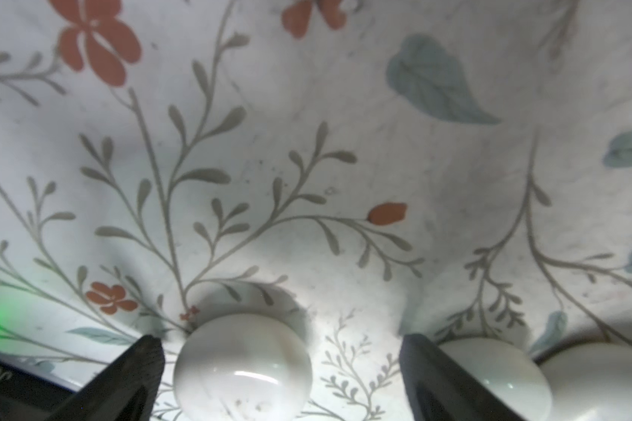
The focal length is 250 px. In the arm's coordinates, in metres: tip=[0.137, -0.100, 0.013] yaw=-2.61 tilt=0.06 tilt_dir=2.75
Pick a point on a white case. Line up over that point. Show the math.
White case: pixel (241, 369)
Where the gripper would land: (278, 347)
Offset right in the picture ≈ -0.012 m
Offset up in the picture ≈ 0.007 m, after correcting for the viewing angle (in raw pixels, the point is below the landing spot)
Picture right, in the arm's axes = (cos(yaw), sin(yaw)) = (cos(-2.61), sin(-2.61)) = (-0.862, -0.507)
Picture up, in the arm's axes = (-sin(yaw), cos(yaw)) = (0.507, -0.862)
Move = offset right × picture right + offset up × picture up = -0.012 × (-0.862, -0.507) + 0.007 × (0.507, -0.862) = (0.014, 0.000) m
New position = tip + move = (0.137, -0.100) + (0.014, 0.000) = (0.151, -0.100) m
Distance to move = √(0.014² + 0.000²) = 0.014 m
Lined up to begin with (within 0.02 m)? 0.014 < 0.02, so yes
